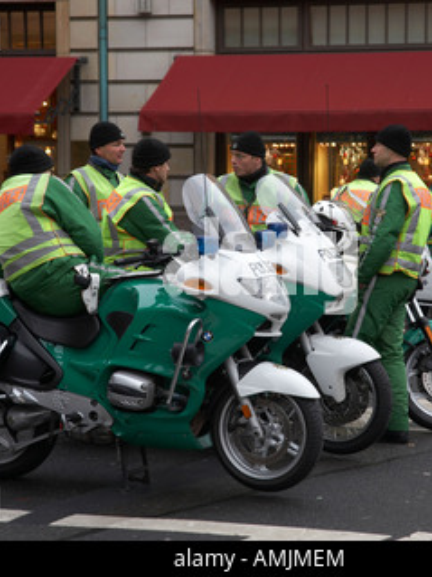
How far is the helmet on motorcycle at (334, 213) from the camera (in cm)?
818.0
